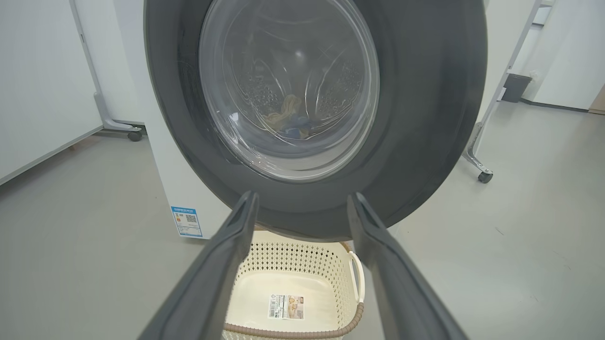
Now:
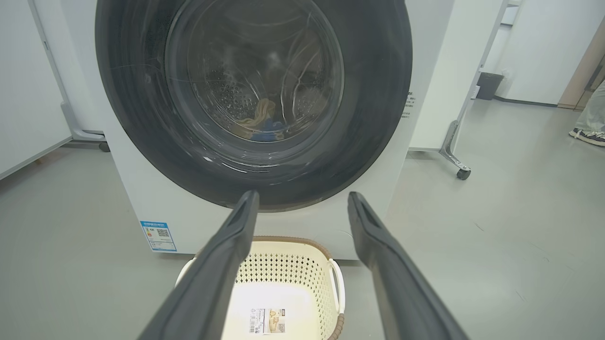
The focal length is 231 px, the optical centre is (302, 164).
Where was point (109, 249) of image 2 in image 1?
[139, 231]
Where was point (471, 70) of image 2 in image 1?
[500, 72]
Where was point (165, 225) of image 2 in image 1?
[194, 211]
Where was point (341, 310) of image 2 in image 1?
[361, 300]
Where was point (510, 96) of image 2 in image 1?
[537, 99]
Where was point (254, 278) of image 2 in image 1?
[274, 266]
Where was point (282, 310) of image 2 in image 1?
[301, 297]
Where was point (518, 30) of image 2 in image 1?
[549, 32]
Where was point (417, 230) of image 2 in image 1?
[435, 230]
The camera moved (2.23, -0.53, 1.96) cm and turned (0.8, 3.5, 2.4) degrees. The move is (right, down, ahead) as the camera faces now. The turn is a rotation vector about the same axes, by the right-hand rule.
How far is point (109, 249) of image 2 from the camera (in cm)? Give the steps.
Match in image 1: (139, 231)
Lens distortion: too large to triangulate
Depth: about 65.5 cm
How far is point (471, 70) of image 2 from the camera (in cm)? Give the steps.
Match in image 1: (500, 72)
Lens distortion: too large to triangulate
Depth: about 104.7 cm
